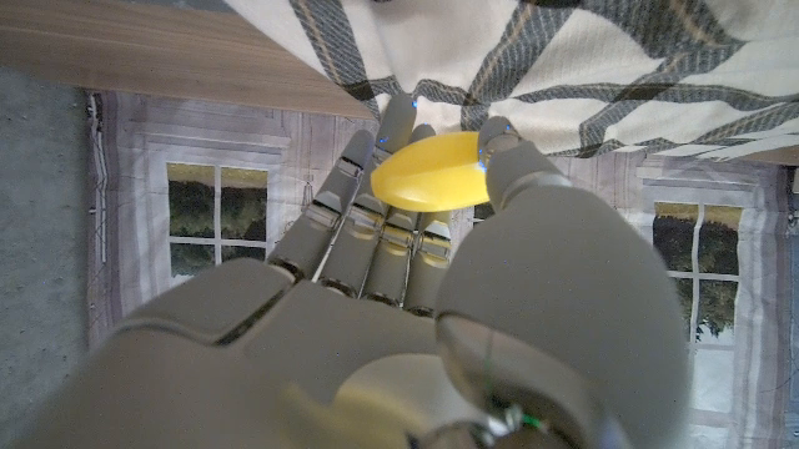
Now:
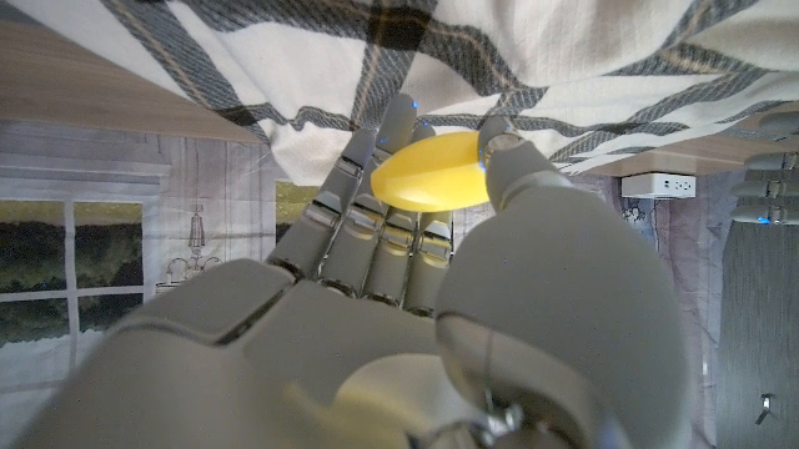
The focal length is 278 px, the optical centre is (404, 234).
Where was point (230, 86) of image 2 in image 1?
[361, 61]
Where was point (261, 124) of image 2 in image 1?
[377, 98]
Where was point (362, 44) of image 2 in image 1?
[514, 4]
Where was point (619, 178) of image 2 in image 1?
[791, 169]
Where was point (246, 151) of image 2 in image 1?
[351, 126]
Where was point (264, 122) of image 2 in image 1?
[380, 97]
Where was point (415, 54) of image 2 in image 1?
[573, 11]
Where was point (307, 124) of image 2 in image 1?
[420, 98]
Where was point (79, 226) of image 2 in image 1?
[224, 187]
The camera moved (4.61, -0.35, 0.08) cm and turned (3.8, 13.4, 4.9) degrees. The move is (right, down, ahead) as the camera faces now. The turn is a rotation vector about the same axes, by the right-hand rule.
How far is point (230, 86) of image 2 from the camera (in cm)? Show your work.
In image 1: (361, 61)
Lens distortion: small, but non-square pixels can throw off triangulation
Depth: about 25.7 cm
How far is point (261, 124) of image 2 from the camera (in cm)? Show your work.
In image 1: (377, 98)
Lens distortion: small, but non-square pixels can throw off triangulation
Depth: about 32.9 cm
